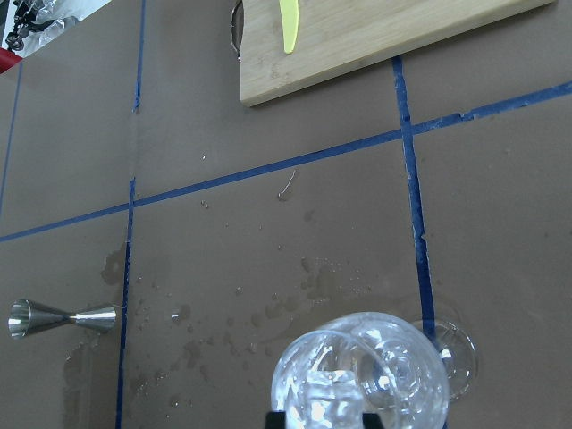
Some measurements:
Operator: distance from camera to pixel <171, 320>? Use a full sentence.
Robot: Pixel <171, 320> has a depth from the camera of 51.1 cm.
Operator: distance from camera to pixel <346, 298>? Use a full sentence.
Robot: Pixel <346, 298> has a depth from the camera of 39.7 cm.
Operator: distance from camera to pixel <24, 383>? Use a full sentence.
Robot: Pixel <24, 383> has a depth from the camera of 65.3 cm.
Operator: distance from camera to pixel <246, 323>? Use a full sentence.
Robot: Pixel <246, 323> has a depth from the camera of 45.1 cm.
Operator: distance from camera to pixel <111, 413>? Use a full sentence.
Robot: Pixel <111, 413> has a depth from the camera of 53.5 cm.
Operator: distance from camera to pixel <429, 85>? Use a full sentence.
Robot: Pixel <429, 85> has a depth from the camera of 39.4 cm.
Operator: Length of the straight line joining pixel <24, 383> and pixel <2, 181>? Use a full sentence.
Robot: The 3D distance between pixel <24, 383> and pixel <2, 181> comes to 41.4 cm.
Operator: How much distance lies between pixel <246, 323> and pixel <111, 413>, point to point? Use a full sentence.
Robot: The vector from pixel <246, 323> to pixel <111, 413> has a length of 24.5 cm.
